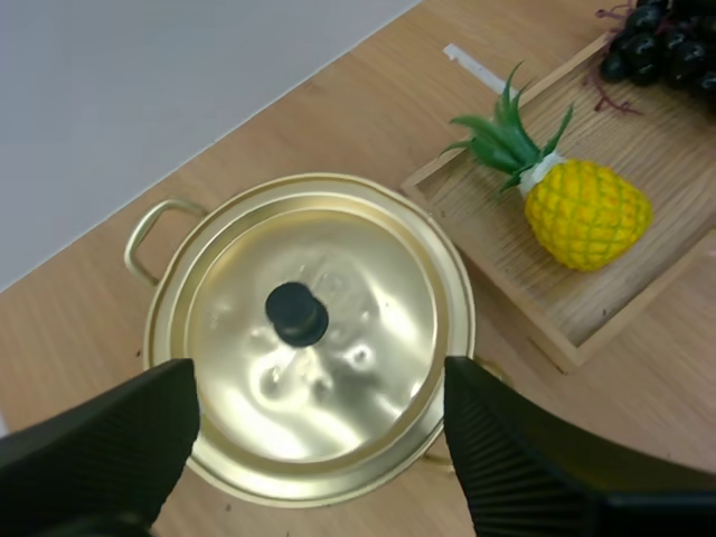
If you pan a magnifier downward starting at the photo's top edge, which of the black knob or the pineapple does it pass over first? the pineapple
Panning which way, right or left, would carry the pineapple out of view before it ever reaches the centre? left
If you cropped inward from the right edge of this photo, which would be cut off first, the black knob or the pineapple? the pineapple
